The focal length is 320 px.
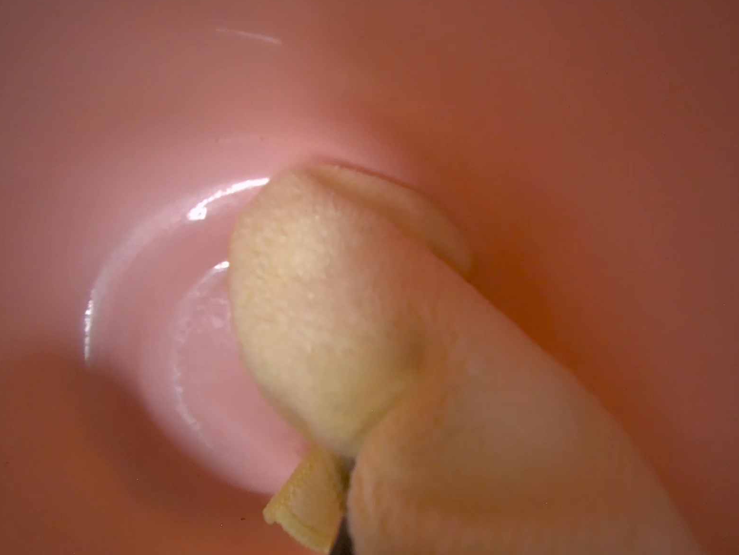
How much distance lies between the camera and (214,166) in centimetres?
10.8

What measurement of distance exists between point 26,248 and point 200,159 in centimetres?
5.5

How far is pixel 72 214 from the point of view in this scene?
0.333ft

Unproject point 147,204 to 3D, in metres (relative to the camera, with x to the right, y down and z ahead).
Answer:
(-0.073, -0.022, 0.109)

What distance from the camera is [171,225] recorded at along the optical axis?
0.113 m

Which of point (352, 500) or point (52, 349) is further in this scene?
point (52, 349)

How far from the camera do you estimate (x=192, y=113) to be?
0.097m

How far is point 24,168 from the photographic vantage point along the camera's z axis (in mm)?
91

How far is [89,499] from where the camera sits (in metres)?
0.115

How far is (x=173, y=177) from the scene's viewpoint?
107 mm

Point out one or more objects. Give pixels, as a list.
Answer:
- cloth (318, 300)

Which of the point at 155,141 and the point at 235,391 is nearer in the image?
the point at 155,141

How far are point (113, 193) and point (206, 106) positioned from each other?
0.040 metres

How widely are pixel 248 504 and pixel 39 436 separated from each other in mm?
75

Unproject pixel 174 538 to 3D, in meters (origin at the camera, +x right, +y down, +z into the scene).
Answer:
(-0.074, 0.092, 0.124)

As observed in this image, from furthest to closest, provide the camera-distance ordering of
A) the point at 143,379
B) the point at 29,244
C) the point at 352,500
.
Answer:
the point at 143,379 > the point at 29,244 > the point at 352,500

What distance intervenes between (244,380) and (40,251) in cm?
7.4

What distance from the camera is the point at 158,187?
107 millimetres
